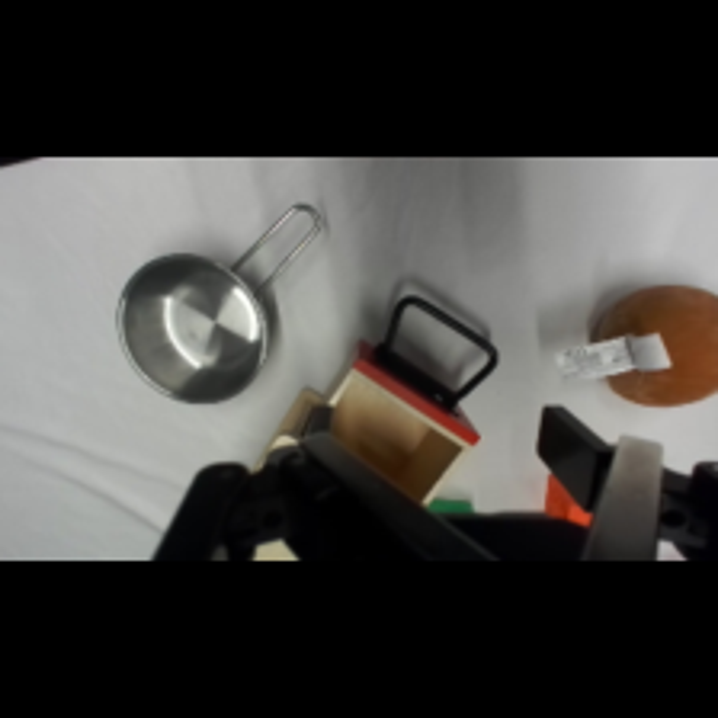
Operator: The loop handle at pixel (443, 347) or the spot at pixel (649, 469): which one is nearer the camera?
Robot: spot at pixel (649, 469)
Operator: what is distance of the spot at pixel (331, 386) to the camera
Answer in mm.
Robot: 373
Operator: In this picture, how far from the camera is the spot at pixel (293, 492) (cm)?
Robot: 10.5
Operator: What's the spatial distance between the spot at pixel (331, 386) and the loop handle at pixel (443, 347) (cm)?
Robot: 11.5
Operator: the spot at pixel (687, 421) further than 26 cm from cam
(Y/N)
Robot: Y
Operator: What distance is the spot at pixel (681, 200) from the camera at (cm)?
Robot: 33.0
